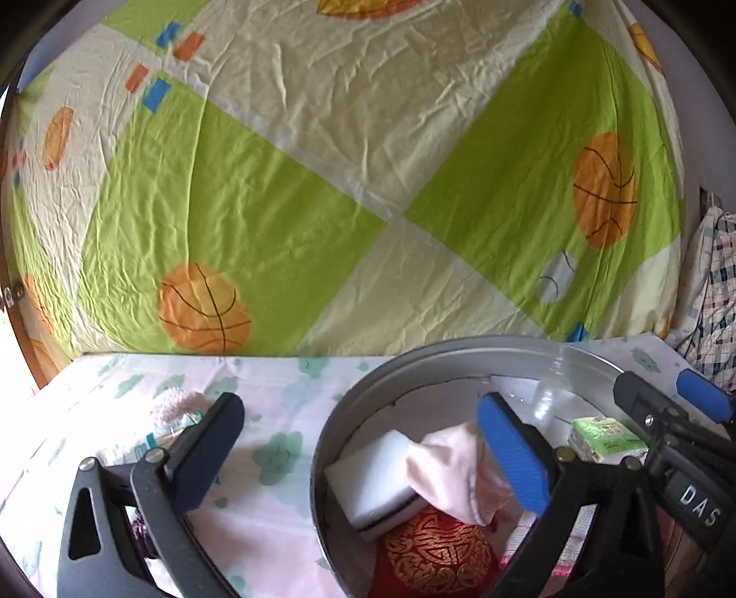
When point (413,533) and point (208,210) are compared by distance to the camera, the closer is point (413,533).
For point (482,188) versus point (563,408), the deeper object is point (482,188).
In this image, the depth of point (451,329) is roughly 343 millimetres.
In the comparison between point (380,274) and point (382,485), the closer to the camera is point (382,485).
